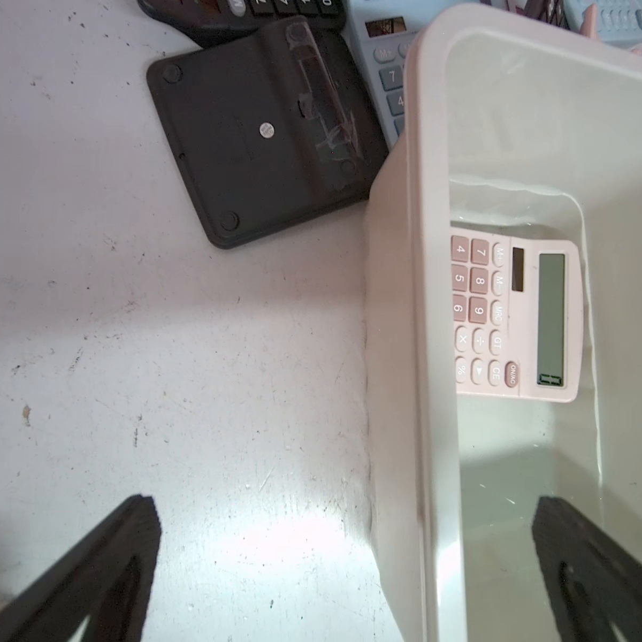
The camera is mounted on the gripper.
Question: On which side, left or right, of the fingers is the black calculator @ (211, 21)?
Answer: From what I can see, left.

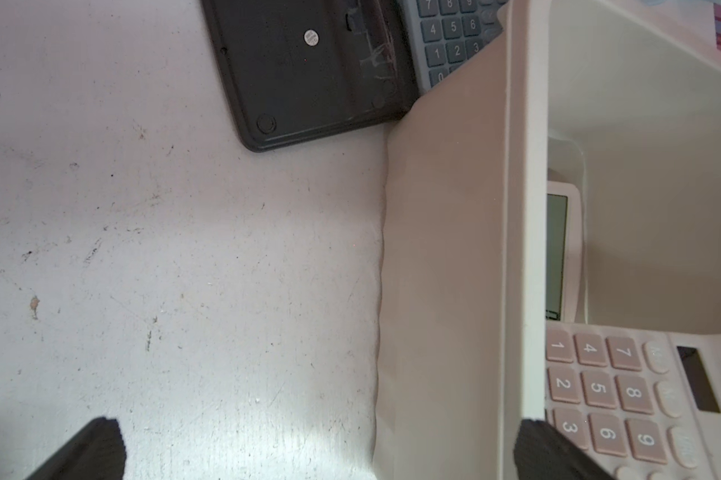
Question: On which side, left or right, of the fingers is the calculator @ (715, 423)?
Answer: From what I can see, right.

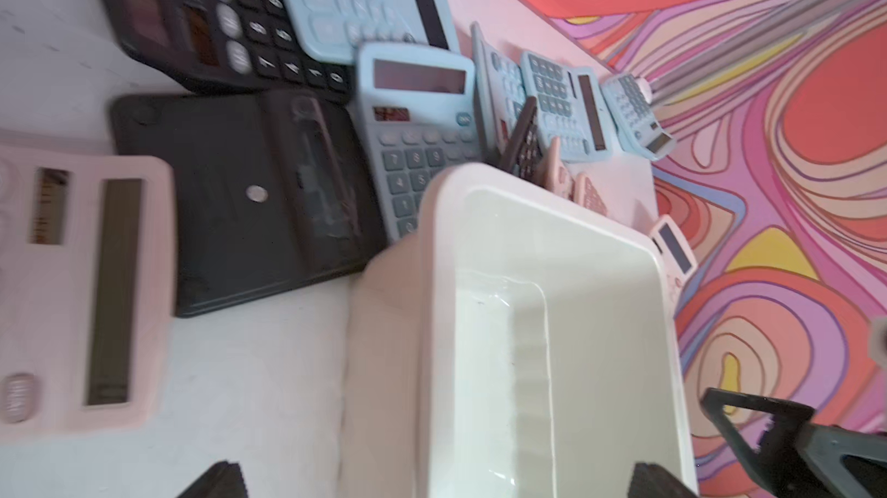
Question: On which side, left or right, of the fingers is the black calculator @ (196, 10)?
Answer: From what I can see, left.

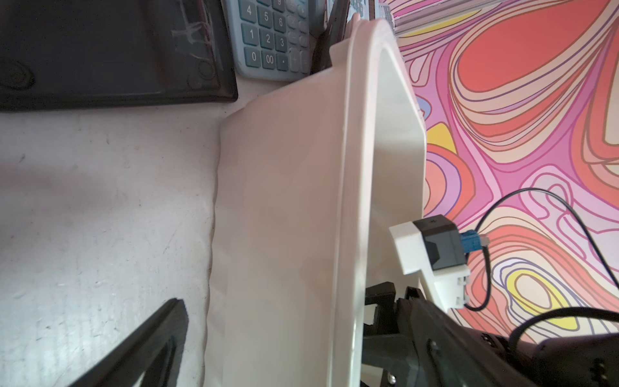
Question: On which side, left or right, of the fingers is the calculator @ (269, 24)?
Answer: From what I can see, left.

